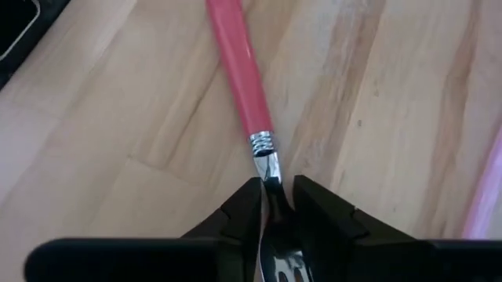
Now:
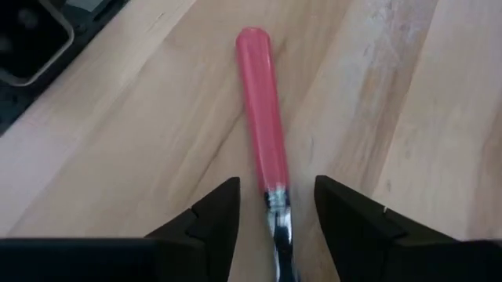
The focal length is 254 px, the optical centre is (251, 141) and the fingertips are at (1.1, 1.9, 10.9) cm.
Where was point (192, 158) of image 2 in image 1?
[174, 113]
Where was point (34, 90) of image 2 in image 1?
[5, 69]
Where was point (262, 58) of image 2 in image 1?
[234, 19]
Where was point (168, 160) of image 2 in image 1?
[150, 119]
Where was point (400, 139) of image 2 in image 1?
[370, 79]
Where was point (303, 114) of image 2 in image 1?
[276, 63]
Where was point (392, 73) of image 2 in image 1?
[360, 18]
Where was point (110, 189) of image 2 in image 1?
[96, 155]
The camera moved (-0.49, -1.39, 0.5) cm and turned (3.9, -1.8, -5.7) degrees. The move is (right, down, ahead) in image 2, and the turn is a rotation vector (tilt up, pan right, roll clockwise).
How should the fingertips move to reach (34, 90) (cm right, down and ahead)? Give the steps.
In image 1: (5, 69)
Lens distortion: small
Without the rotation = (5, 69) rotated by (-3.9, 1.8, 5.7) degrees = (32, 67)
Shift in y = 67 - 90 = -23 px
Pixels from centre = 67 - 141 = -74 px
Depth = (focal length × move down - pixels from centre × move ahead) / shift = (254 × (-1.39) - (-74) × 0.5) / (-23) = (-353.06 - (-37)) / (-23) = -316.06 / (-23) = 13.7 cm
Right of the camera = (x - centre x) × depth / focal length = (34 - 251) × 13.7 / 254 = -11.7 cm
Down from the camera = (y - centre y) × depth / focal length = (90 - 141) × 13.7 / 254 = -2.8 cm
Offset = (right, down, depth) - fingertips = (-11.7, -2.8, 13.7) - (1.1, 1.9, 10.9) = (-12.8, -4.7, 2.8) cm
Between the fingers? no
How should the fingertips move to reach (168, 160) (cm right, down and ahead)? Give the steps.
In image 1: (150, 119)
Lens distortion: small
Without the rotation = (150, 119) rotated by (-3.9, 1.8, 5.7) degrees = (161, 127)
Shift in y = 127 - 160 = -33 px
Pixels from centre = 127 - 141 = -14 px
Depth = (focal length × move down - pixels from centre × move ahead) / shift = (254 × (-1.39) - (-14) × 0.5) / (-33) = (-353.06 - (-7)) / (-33) = -346.06 / (-33) = 10.5 cm
Right of the camera = (x - centre x) × depth / focal length = (168 - 251) × 10.5 / 254 = -3.4 cm
Down from the camera = (y - centre y) × depth / focal length = (160 - 141) × 10.5 / 254 = 0.8 cm
Offset = (right, down, depth) - fingertips = (-3.4, 0.8, 10.5) - (1.1, 1.9, 10.9) = (-4.5, -1.1, -0.4) cm
Between the fingers? maybe
